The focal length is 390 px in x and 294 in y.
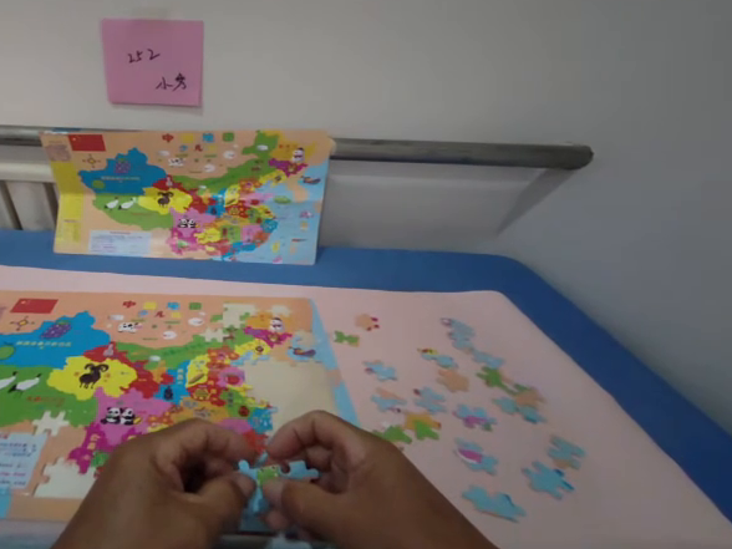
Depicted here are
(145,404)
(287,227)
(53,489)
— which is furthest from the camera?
(287,227)

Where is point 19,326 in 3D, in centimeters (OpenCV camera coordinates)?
(-39.3, 9.6, 37.2)

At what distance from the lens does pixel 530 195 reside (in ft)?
2.56

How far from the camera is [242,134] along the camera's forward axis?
0.51 metres

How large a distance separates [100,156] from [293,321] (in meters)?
0.42

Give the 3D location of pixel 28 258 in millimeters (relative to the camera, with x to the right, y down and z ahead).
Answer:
(-515, -19, 493)

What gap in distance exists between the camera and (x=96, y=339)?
1.287 ft

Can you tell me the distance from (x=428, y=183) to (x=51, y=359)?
65.3cm

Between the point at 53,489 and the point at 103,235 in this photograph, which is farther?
the point at 103,235

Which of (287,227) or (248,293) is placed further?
(287,227)

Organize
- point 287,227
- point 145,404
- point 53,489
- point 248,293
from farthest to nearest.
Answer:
1. point 287,227
2. point 248,293
3. point 145,404
4. point 53,489

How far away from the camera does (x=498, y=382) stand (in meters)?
0.51

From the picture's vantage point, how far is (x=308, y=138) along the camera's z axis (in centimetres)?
54.2

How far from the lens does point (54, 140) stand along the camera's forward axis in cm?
43.0

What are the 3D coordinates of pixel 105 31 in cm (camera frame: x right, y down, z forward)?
(-31.7, -43.3, 39.8)

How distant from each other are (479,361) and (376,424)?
0.532ft

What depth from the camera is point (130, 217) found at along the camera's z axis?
0.55m

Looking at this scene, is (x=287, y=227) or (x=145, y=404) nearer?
(x=145, y=404)

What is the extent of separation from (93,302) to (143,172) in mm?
271

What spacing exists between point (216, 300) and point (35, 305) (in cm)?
24.1

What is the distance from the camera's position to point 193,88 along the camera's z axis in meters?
0.50

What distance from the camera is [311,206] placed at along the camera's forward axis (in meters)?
0.61

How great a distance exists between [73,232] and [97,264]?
86 mm
